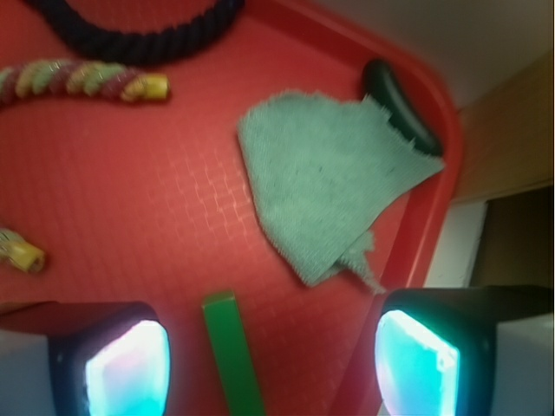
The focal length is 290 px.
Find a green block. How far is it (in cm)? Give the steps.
Location: (232, 355)
Opposite edges: (215, 361), (249, 352)
Span in pixels = √((249 − 215)² + (361 − 352)²) = 35 px
True span ≈ 1.5 cm
Distance from the camera = focal length × true span / span in pixels = 290 × 1.5 / 35 = 12.4 cm
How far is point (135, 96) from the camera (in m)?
0.15
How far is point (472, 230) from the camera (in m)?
0.17
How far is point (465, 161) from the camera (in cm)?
16.7
